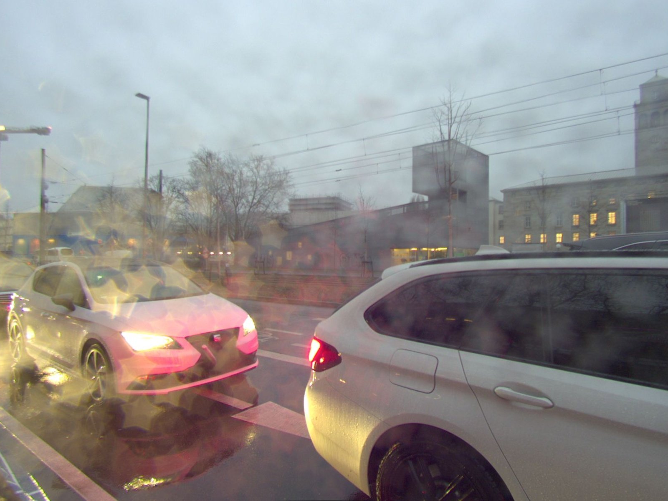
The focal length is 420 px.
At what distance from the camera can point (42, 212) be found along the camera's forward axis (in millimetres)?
29513

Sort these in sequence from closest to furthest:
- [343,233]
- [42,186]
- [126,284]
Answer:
1. [126,284]
2. [42,186]
3. [343,233]

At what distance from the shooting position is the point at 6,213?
35929 millimetres

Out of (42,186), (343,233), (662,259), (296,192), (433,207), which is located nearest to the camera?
(662,259)

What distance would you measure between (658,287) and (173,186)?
259 feet

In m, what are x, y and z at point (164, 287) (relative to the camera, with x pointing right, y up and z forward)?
(-2.52, -0.54, 6.19)

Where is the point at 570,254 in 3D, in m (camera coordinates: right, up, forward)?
(1.03, -0.01, 1.82)

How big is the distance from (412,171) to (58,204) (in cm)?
3366

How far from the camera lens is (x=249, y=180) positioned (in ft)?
239

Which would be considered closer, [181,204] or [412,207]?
[412,207]

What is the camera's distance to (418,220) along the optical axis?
44.9 metres

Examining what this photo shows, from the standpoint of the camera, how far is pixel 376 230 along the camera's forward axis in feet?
159

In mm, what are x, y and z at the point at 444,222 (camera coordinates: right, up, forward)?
(11394, 2801, 42939)

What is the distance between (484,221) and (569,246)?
49348mm

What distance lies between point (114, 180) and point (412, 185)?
30293 millimetres

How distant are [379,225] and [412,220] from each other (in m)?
4.54

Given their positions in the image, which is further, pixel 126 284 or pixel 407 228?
pixel 407 228

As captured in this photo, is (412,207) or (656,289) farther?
(412,207)

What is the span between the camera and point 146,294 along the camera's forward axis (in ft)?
19.8

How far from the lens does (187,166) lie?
251 feet

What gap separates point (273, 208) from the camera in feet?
255

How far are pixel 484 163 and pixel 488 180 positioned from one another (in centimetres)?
197

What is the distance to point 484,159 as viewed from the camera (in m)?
48.6
